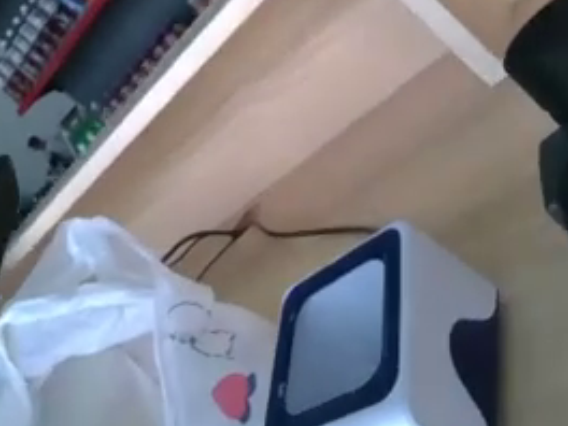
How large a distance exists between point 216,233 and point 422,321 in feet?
1.65

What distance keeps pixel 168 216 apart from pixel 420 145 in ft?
1.24

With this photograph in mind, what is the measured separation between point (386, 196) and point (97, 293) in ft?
0.73

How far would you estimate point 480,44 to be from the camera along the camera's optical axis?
1.606 feet

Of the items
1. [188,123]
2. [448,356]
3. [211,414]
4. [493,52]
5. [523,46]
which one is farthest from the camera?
[188,123]

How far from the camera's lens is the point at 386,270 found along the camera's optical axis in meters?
0.32

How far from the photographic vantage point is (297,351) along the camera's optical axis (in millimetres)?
342

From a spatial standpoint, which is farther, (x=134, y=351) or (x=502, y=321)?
(x=134, y=351)

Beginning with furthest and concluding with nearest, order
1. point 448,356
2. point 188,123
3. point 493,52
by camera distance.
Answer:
1. point 188,123
2. point 493,52
3. point 448,356

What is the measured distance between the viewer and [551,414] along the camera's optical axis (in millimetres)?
279

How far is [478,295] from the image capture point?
0.33 meters

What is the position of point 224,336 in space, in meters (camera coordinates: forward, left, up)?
(0.445, 0.038, -0.079)

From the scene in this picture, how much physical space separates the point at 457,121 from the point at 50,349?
360mm

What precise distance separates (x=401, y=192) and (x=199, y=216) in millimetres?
354

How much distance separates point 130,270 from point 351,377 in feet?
0.84

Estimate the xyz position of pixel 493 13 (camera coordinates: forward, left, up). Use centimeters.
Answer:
(51.9, -15.3, 14.6)

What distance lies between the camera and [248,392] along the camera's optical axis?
40.4 centimetres

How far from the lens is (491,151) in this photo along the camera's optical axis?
0.45 meters

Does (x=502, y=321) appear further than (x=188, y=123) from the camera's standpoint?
No

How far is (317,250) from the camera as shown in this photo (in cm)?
56.1

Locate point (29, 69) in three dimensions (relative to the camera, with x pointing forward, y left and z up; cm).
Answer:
(250.9, 93.6, 52.6)

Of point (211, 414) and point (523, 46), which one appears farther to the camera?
point (211, 414)

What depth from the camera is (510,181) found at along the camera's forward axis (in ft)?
1.34
